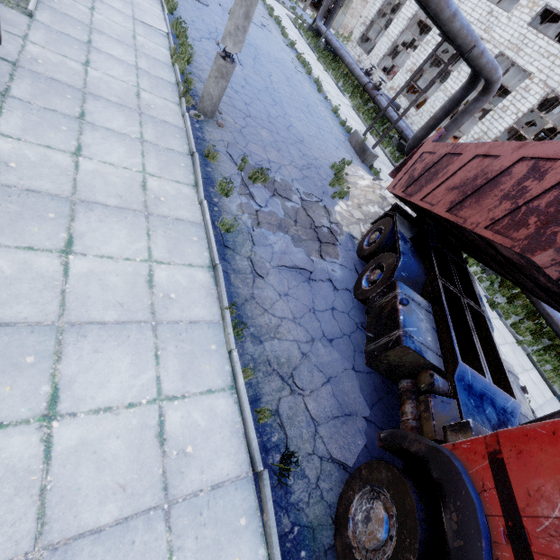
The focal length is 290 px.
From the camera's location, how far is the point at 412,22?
23.9 meters

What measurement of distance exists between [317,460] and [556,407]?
10529 mm

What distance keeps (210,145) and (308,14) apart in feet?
135

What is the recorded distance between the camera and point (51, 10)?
645 cm

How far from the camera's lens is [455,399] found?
12.9ft

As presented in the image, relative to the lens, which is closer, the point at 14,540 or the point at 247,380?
the point at 14,540

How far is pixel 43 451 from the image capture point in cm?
263

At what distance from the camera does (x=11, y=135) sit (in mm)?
4179

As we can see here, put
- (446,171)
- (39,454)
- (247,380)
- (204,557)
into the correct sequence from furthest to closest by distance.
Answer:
(446,171) > (247,380) > (204,557) > (39,454)

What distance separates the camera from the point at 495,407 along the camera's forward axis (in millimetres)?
4322

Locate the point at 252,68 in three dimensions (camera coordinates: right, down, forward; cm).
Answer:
(-114, -894, 1206)

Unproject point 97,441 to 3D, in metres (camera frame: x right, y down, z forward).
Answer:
(-1.81, 1.60, 2.86)

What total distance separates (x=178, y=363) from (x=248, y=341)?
1.14 metres

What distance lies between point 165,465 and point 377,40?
1501 inches

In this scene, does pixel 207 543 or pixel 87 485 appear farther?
pixel 207 543

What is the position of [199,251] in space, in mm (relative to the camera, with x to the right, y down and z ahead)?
(-1383, -498, 4952)

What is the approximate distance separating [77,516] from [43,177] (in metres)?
4.21

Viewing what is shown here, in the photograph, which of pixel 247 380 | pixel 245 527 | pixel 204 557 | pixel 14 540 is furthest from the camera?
pixel 247 380

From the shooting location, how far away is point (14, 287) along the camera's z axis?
319 centimetres

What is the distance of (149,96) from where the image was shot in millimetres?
6704

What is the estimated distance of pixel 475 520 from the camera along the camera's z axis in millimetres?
2373

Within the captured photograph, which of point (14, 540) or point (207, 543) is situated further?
point (207, 543)

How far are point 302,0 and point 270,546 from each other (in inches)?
2150
